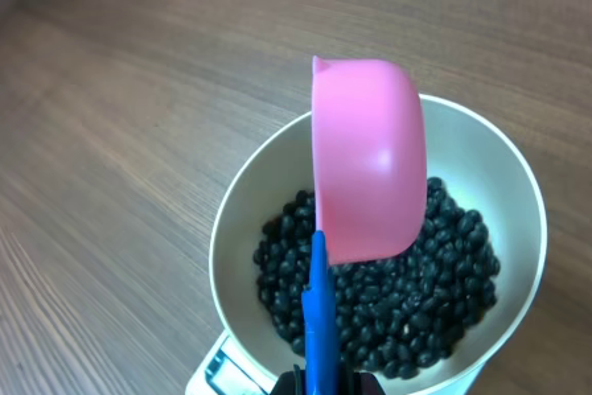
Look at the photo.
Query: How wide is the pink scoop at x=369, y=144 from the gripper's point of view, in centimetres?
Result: 3.4 cm
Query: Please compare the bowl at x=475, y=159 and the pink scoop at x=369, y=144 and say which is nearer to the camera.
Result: the pink scoop
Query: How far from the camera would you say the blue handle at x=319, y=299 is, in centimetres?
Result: 8.9 cm
